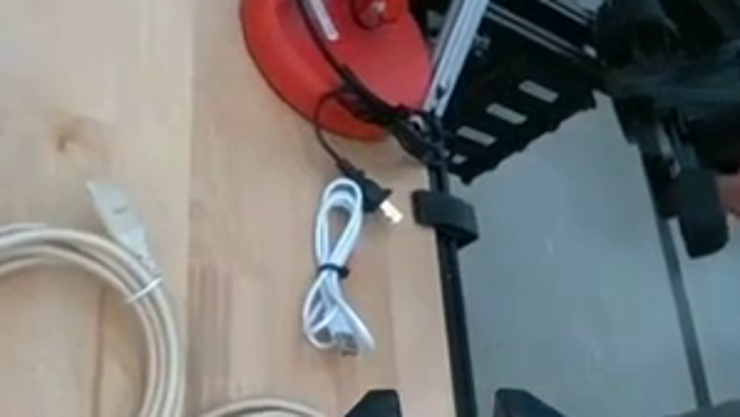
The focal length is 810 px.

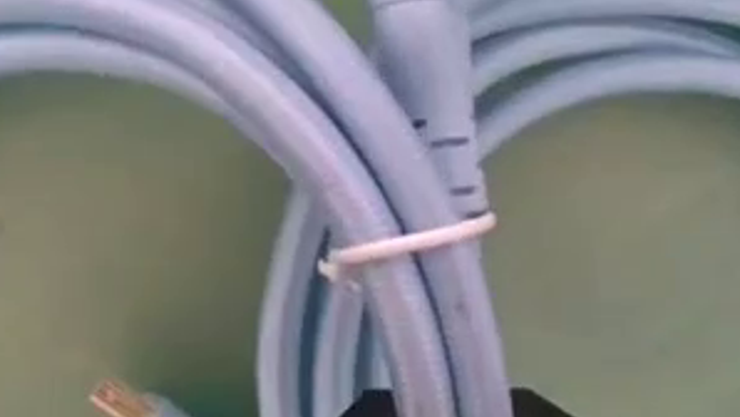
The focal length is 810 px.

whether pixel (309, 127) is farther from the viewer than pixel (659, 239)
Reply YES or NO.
NO

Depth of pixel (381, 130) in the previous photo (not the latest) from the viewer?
564 millimeters

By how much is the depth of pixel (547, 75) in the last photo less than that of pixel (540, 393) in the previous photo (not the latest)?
1765 millimeters

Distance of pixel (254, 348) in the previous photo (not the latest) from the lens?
441 millimeters

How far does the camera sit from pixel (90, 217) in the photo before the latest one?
420 millimeters

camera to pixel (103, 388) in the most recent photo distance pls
131 millimeters

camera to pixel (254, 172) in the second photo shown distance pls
134 millimeters

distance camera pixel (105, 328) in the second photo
133 millimeters

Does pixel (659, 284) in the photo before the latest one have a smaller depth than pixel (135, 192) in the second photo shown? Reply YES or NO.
NO

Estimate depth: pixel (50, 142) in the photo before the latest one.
424 millimeters

